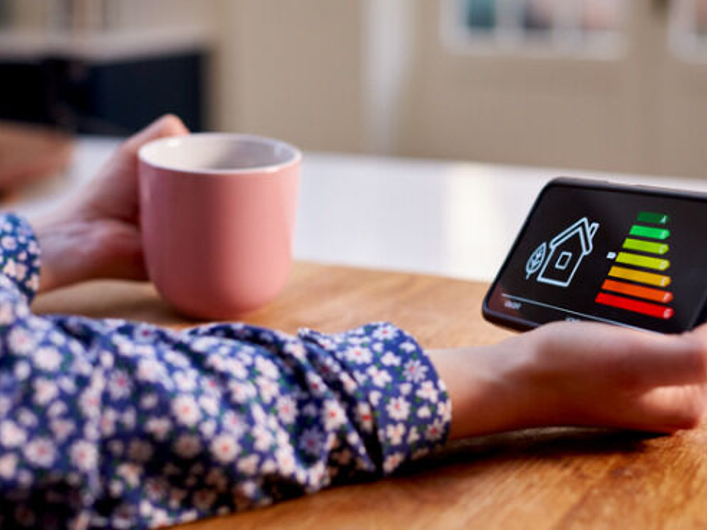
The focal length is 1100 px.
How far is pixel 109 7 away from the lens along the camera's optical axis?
3246 mm

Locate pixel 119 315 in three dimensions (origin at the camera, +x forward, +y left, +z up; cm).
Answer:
(70, 15, -3)

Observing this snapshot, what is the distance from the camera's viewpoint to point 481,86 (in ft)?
12.0

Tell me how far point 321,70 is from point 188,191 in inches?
121

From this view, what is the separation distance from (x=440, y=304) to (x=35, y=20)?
2913 millimetres

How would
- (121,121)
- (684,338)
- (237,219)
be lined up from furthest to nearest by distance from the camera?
(121,121) > (237,219) > (684,338)

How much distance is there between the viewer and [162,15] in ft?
11.6

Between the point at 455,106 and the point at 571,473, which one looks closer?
the point at 571,473

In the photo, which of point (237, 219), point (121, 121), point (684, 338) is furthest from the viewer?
point (121, 121)

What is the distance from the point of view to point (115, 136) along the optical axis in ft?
9.86

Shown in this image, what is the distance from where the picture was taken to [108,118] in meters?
3.20

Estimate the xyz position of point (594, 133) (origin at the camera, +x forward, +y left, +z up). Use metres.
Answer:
(3.51, -0.77, 0.42)

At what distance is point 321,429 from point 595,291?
17cm

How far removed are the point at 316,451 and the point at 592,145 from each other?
3.19 m

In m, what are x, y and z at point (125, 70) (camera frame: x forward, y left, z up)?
(3.24, 0.67, 0.57)

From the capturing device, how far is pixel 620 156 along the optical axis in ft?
11.4

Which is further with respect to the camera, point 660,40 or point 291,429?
point 660,40

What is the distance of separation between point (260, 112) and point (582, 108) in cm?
110

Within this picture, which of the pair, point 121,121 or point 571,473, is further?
point 121,121

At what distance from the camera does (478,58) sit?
12.0 ft

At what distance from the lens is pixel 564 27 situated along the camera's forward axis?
3577 mm

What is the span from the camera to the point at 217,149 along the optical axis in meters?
0.75

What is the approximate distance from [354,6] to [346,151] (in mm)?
480
